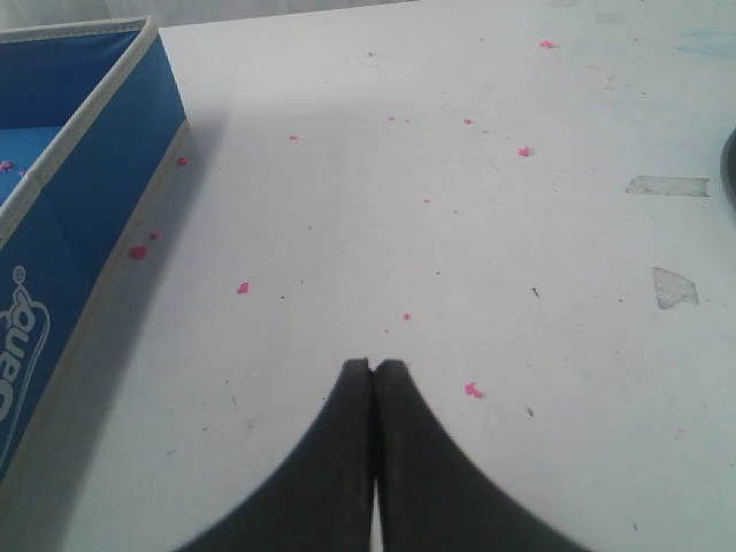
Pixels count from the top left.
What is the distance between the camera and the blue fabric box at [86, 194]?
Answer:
The blue fabric box at [86, 194] sits about 32.7 centimetres away.
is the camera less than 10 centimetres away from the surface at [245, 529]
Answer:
Yes
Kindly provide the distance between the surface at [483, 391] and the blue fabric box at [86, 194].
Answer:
Best guess: 24.4 centimetres.
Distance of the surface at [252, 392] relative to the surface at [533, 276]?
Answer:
Looks like 16.9 centimetres.
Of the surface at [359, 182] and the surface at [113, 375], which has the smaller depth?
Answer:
Pretty sure it's the surface at [113, 375].
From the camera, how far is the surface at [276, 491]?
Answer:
Somewhere near 7.2 centimetres.
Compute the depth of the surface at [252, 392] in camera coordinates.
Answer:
28.3 centimetres, roughly.
